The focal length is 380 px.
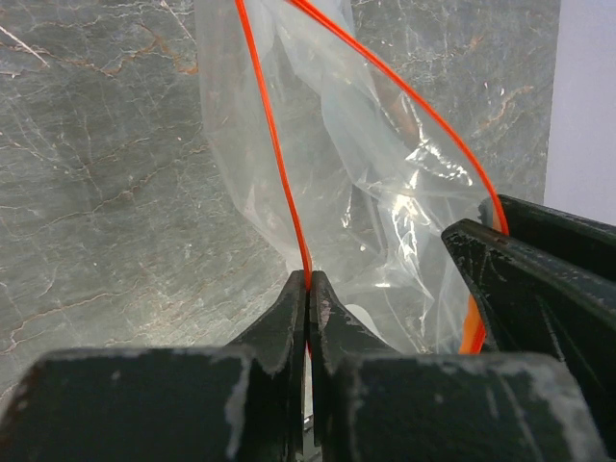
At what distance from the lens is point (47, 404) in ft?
0.101

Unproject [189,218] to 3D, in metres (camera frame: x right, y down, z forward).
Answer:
(-0.084, -0.008, 0.251)

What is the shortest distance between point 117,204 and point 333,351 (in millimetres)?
195

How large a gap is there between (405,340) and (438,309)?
66 mm

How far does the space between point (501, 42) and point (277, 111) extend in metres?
0.376

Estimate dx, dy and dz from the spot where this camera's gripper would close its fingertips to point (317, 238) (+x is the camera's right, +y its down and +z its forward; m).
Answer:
(0.005, -0.013, 0.176)

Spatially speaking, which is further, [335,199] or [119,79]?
[335,199]

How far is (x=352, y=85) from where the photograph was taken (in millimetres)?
332

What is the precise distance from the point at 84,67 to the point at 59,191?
0.225ft

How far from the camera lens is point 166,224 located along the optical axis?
0.797 ft

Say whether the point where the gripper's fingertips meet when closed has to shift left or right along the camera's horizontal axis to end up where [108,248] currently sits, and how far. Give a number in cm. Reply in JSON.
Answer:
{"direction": "left", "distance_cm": 12.0}

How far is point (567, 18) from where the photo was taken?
24.05 inches

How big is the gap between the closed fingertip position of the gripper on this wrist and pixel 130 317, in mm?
147

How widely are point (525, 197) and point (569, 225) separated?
535 millimetres

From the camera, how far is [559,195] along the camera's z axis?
25.67 inches

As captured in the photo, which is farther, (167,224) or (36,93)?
(167,224)

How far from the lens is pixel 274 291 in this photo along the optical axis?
305mm

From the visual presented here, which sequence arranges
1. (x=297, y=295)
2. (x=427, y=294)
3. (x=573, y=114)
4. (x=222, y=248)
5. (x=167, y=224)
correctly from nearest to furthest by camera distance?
(x=297, y=295)
(x=167, y=224)
(x=222, y=248)
(x=427, y=294)
(x=573, y=114)

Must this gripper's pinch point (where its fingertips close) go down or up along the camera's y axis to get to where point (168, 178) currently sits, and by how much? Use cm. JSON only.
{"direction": "up", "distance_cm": 5.2}

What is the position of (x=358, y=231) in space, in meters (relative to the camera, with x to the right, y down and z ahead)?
(0.042, 0.001, 0.355)

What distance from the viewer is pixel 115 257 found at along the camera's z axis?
8.87 inches

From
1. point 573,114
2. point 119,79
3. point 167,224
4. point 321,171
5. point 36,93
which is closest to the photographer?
point 36,93

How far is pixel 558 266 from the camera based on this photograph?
0.115m

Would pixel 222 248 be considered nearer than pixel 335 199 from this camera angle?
Yes

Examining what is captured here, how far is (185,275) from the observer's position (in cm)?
25.5

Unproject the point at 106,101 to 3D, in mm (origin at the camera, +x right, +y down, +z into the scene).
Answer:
(-118, -73, 212)

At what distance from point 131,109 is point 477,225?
20.0cm
